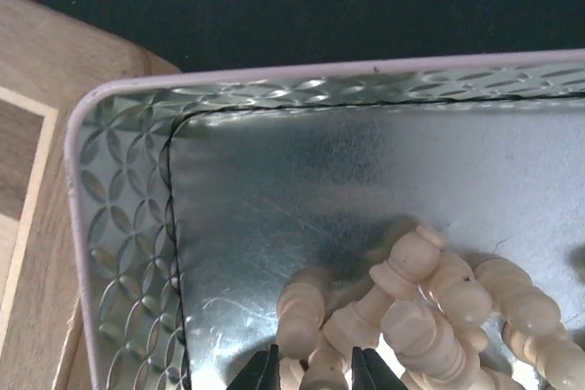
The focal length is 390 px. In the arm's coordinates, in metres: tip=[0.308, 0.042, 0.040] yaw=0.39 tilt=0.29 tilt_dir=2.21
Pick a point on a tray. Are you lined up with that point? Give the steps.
Tray: pixel (219, 183)
Spot straight below the gripper: (314, 369)
Error right in the image ≈ -0.031 m
Error up in the image ≈ 0.045 m
Image right, in the arm's axes = (cos(yaw), sin(yaw)) = (cos(0.39), sin(0.39)) = (0.925, 0.380)
Image up, in the arm's axes = (-sin(yaw), cos(yaw)) = (-0.380, 0.925)
Move = error right × image right + error up × image up = -0.031 × (0.925, 0.380) + 0.045 × (-0.380, 0.925) = (-0.046, 0.030) m
New position = tip + move = (0.308, 0.042) + (-0.046, 0.030) = (0.262, 0.072) m
Distance to move = √((-0.046)² + 0.030²) = 0.055 m
Lined up (within 0.02 m)? 0.055 ≥ 0.02, so no
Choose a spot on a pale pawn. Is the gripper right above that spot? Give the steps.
Pale pawn: pixel (559, 360)
Spot straight below the gripper: (314, 369)
Error right in the image ≈ 0.061 m
Error up in the image ≈ 0.001 m
Image right, in the arm's axes = (cos(yaw), sin(yaw)) = (cos(0.39), sin(0.39)) = (0.925, 0.380)
Image up, in the arm's axes = (-sin(yaw), cos(yaw)) = (-0.380, 0.925)
Move = error right × image right + error up × image up = 0.061 × (0.925, 0.380) + 0.001 × (-0.380, 0.925) = (0.056, 0.024) m
New position = tip + move = (0.308, 0.042) + (0.056, 0.024) = (0.364, 0.066) m
Distance to move = √(0.056² + 0.024²) = 0.061 m
Lined up (within 0.02 m)? 0.061 ≥ 0.02, so no
